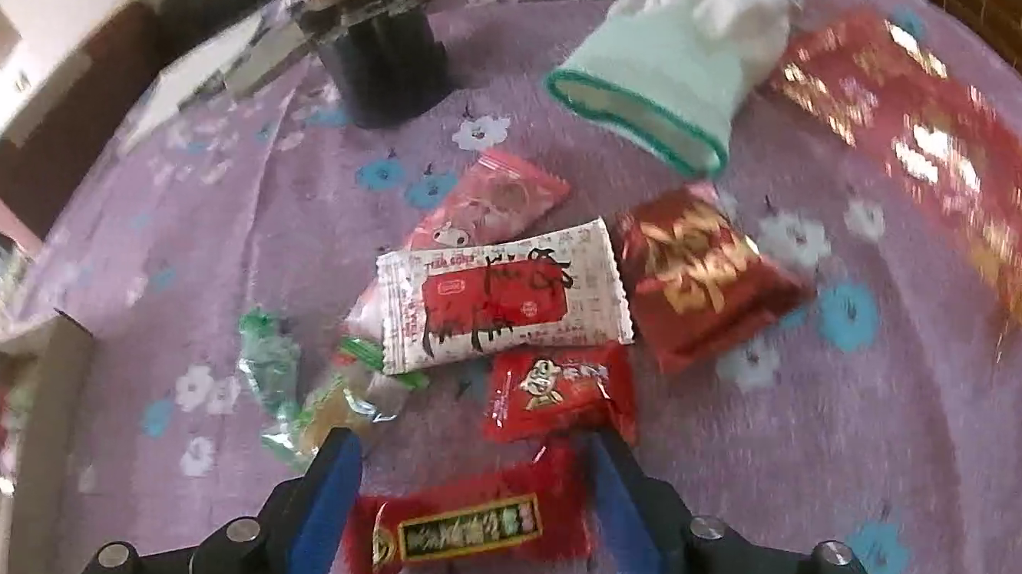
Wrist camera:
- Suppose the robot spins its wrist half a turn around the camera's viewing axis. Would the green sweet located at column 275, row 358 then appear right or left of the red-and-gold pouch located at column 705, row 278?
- right
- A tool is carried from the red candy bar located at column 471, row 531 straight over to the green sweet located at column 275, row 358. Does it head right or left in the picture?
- left
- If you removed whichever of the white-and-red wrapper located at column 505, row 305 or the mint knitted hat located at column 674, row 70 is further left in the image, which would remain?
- the mint knitted hat
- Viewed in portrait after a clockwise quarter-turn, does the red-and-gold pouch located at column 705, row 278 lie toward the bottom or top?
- bottom
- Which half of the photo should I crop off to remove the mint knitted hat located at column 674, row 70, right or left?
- right
